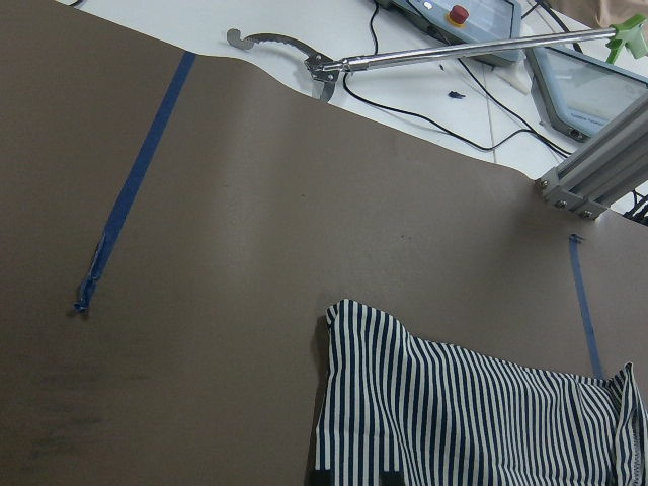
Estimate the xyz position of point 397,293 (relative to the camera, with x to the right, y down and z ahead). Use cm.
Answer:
(5.7, 3.7, 36.5)

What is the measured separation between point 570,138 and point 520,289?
48.3 centimetres

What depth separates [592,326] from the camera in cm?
42.3

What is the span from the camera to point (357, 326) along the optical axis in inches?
13.18

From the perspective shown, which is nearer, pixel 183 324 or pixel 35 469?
pixel 35 469

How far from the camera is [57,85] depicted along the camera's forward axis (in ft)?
1.145

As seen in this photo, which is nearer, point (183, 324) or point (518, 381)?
point (183, 324)

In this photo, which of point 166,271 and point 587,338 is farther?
point 587,338

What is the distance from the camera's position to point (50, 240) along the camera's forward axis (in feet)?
0.954

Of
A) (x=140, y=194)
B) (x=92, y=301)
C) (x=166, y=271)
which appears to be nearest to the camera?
(x=92, y=301)

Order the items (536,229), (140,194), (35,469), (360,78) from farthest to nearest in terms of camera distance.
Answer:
(360,78) > (536,229) > (140,194) > (35,469)

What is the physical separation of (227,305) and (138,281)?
5.7 centimetres

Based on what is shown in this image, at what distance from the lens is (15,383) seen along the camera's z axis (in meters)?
0.247

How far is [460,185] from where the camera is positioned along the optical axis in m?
0.454

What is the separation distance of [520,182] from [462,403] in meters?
0.256

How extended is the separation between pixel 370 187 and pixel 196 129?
0.152 meters

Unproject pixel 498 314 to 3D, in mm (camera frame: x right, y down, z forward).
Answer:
(144, 57, 390)

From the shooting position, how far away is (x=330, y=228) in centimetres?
37.4

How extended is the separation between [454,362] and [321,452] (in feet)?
0.406

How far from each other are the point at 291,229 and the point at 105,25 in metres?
0.237

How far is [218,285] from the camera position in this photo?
1.036ft

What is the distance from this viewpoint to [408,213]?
412mm

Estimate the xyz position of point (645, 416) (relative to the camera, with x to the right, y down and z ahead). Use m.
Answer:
(0.263, 0.140, 0.384)
